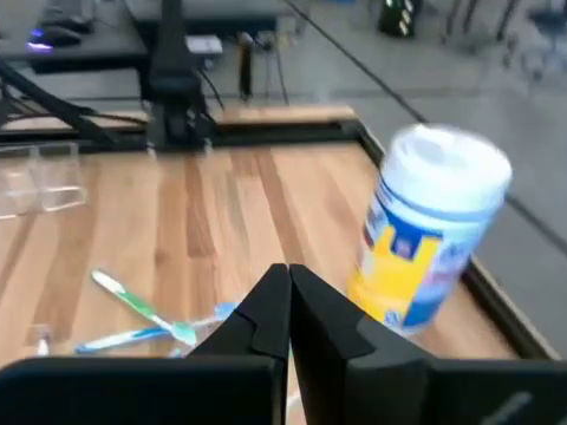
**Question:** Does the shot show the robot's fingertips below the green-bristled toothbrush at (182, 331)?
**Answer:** No.

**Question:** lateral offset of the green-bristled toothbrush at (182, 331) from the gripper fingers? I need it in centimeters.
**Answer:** Looks like 8.7 cm left.

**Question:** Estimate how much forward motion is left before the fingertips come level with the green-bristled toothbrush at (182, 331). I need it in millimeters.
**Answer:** It's 258 mm.

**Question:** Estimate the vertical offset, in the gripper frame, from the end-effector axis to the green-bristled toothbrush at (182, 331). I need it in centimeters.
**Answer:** Go 21.6 cm down.

